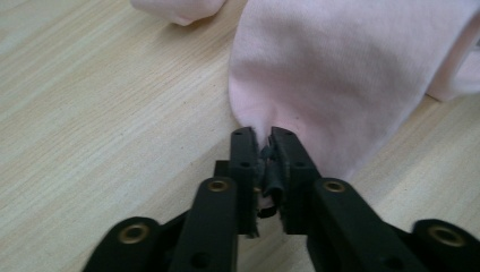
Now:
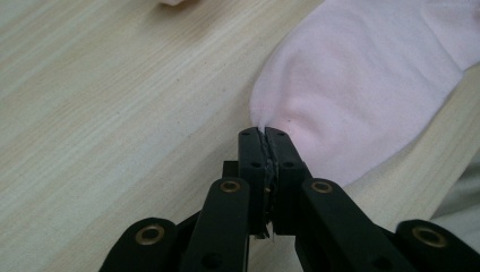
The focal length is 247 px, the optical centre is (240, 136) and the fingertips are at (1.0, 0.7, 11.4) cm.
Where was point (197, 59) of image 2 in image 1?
[206, 81]
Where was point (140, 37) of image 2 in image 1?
[150, 56]
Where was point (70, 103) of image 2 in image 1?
[76, 122]
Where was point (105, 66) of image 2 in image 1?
[114, 85]
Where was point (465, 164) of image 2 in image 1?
out of view
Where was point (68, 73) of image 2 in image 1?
[77, 90]
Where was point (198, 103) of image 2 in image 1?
[204, 128]
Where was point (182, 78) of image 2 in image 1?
[189, 101]
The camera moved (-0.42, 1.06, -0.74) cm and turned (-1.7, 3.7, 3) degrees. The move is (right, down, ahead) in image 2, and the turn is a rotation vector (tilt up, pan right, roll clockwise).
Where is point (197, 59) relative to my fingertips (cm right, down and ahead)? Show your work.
Match in image 1: (206, 81)
Lens distortion: small
With the camera's turn undone = (206, 81) rotated by (1.7, -3.7, -3) degrees = (186, 75)
Shift in y = 75 - 59 = 16 px
Pixels from centre = 75 - 136 = -61 px
Depth = (focal length * move down - pixels from centre * move ahead) / shift = (247 * 1.06 - (-61) * (-0.74)) / 16 = (261.82 - 45.14) / 16 = 216.68 / 16 = 13.5 cm
Right of the camera = (x - centre x) * depth / focal length = (197 - 240) * 13.5 / 247 = -2.4 cm
Down from the camera = (y - centre y) * depth / focal length = (59 - 136) * 13.5 / 247 = -4.2 cm
From the fingertips = (right, down, depth) - fingertips = (-2.4, -4.2, 13.5) - (1.0, 0.7, 11.4) = (-3.4, -4.9, 2.1) cm
Between the fingers? no
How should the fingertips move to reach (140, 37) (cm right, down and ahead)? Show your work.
Match in image 1: (150, 56)
Lens distortion: small
With the camera's turn undone = (150, 56) rotated by (1.7, -3.7, -3) degrees = (126, 51)
Shift in x = 126 - 140 = -14 px
Pixels from centre = 126 - 240 = -114 px
Depth = (focal length * move right - pixels from centre * move ahead) / shift = (247 * (-0.42) - (-114) * (-0.74)) / (-14) = (-103.74 - 84.36) / (-14) = -188.1 / (-14) = 13.4 cm
Right of the camera = (x - centre x) * depth / focal length = (140 - 240) * 13.4 / 247 = -5.4 cm
Down from the camera = (y - centre y) * depth / focal length = (37 - 136) * 13.4 / 247 = -5.4 cm
From the fingertips = (right, down, depth) - fingertips = (-5.4, -5.4, 13.4) - (1.0, 0.7, 11.4) = (-6.4, -6.1, 2.0) cm
Between the fingers? no
